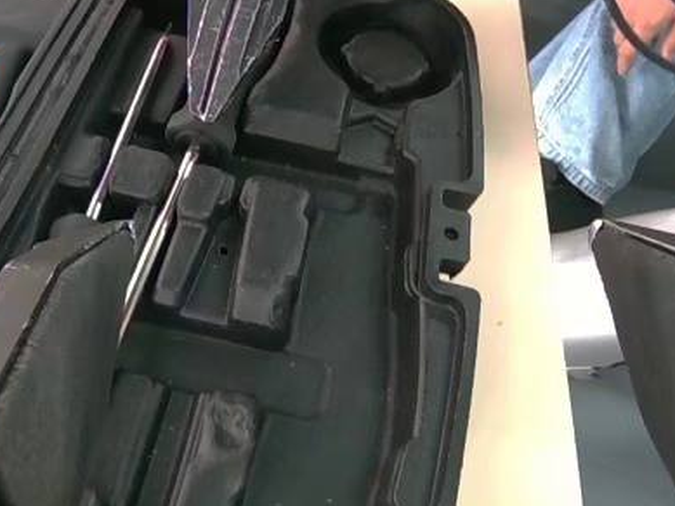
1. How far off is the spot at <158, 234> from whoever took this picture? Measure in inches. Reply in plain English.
Close to 8.2 in.
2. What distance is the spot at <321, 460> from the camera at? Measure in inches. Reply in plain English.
Roughly 7.7 in.
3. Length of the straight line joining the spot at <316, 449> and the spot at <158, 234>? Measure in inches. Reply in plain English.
Estimated: 3.1 in.
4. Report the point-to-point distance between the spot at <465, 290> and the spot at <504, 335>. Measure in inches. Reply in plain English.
1.5 in
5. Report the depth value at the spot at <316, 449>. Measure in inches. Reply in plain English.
About 7.7 in from the camera.
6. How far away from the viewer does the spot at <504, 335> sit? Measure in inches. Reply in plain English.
It's 9.3 in away.
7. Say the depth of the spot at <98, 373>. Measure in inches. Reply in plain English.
Close to 3.4 in.
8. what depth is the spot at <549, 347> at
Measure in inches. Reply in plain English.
9.3 in from the camera.
